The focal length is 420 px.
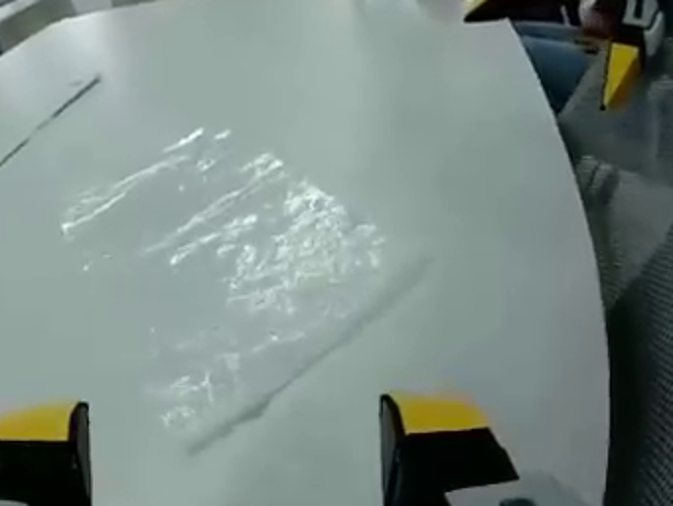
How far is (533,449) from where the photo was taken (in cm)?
17.1

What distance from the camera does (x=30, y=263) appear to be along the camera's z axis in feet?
0.834

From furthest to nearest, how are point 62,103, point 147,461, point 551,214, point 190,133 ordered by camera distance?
point 62,103, point 190,133, point 551,214, point 147,461

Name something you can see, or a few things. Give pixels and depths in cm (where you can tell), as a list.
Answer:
- thin flat strip (22,139): 39.0 cm
- clear plastic zip bag (229,269)

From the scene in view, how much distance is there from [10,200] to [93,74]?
0.977ft

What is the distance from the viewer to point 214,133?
0.356m

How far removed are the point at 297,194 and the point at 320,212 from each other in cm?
2.6

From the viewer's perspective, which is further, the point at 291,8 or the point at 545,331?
the point at 291,8

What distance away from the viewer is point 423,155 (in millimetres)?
319

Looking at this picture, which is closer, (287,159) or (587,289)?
(587,289)

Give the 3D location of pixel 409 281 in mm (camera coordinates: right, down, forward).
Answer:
(43, 17, 241)

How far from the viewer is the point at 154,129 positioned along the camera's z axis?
1.214ft

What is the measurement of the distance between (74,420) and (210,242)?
0.627ft

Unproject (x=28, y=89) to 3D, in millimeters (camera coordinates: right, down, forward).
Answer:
(-487, -261, 503)

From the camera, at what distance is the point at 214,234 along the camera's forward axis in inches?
10.70

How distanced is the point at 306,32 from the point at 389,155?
313mm

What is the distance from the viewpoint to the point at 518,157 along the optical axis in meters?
0.314

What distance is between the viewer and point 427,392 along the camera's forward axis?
19.7cm
